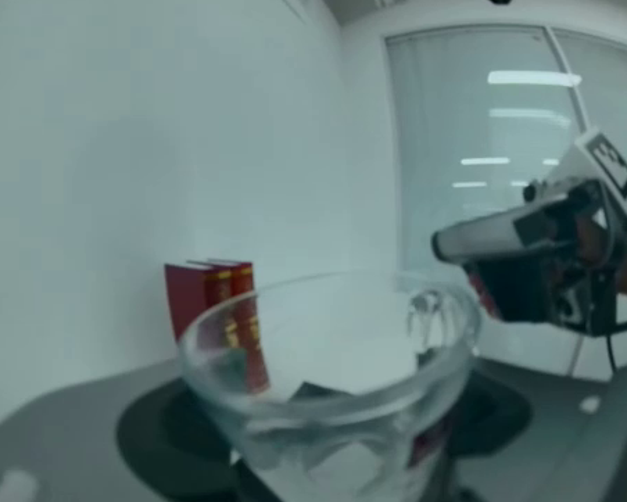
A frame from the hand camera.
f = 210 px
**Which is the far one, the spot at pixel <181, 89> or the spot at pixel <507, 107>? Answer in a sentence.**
In terms of distance to the camera, between the spot at pixel <181, 89> and the spot at pixel <507, 107> the larger belongs to the spot at pixel <507, 107>.

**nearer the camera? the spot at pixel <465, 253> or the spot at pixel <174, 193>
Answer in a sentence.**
Checking the spot at pixel <465, 253> against the spot at pixel <174, 193>, the one with less depth is the spot at pixel <465, 253>.

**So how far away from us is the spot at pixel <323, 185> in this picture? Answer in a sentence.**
The spot at pixel <323, 185> appears at a camera distance of 89.2 cm.

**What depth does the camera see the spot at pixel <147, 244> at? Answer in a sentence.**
From where the picture was taken, the spot at pixel <147, 244> is about 34.4 cm away.

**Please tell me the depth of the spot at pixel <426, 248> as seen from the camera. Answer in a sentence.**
Relative to the camera, the spot at pixel <426, 248> sits at a depth of 95.6 cm.

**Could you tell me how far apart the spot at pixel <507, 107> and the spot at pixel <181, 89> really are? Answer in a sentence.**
Between the spot at pixel <507, 107> and the spot at pixel <181, 89>, the distance is 136.8 cm.

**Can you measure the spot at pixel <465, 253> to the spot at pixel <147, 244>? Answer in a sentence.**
The estimated distance from the spot at pixel <147, 244> to the spot at pixel <465, 253> is 47.2 cm.

